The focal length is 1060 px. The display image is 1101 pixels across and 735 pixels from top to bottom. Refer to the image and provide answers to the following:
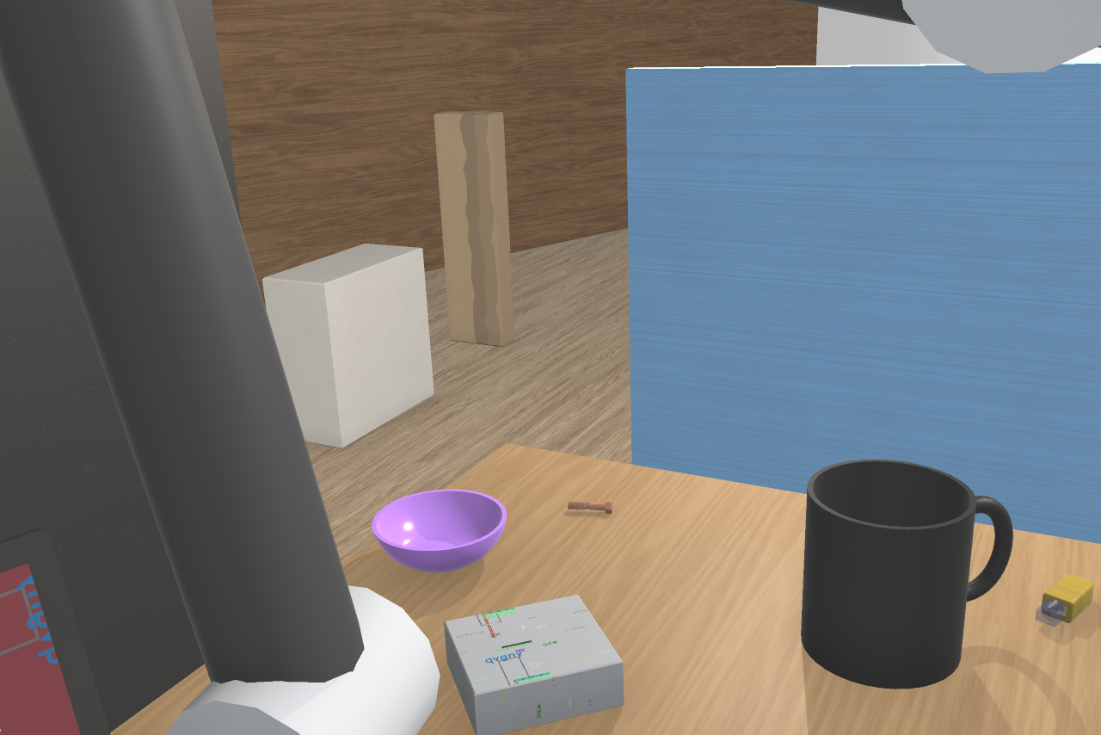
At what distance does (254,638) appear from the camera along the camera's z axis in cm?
37.7

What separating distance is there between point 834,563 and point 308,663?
30.0cm

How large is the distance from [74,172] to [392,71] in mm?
3913

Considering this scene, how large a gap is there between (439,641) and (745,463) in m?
0.587

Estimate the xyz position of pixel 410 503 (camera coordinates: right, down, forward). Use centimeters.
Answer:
(-9.9, 9.6, 75.0)

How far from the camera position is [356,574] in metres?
0.709

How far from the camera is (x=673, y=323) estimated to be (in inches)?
44.63

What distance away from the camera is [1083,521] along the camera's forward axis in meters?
0.999

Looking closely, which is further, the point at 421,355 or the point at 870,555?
the point at 421,355

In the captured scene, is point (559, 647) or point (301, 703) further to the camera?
point (559, 647)

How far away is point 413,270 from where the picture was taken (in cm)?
279.3

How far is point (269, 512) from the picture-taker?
37.0 cm

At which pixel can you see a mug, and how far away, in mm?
(891, 575), 549 mm

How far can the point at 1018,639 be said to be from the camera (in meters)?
0.609

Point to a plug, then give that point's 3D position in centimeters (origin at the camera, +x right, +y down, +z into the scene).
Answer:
(1065,600), at (30.1, 13.6, 62.0)

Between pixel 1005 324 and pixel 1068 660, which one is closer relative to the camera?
pixel 1068 660

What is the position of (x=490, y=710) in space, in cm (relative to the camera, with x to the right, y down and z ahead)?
(-3.0, 17.4, 54.0)

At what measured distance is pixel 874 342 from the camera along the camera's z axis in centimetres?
103.9

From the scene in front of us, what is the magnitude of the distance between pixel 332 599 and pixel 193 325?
0.375 feet
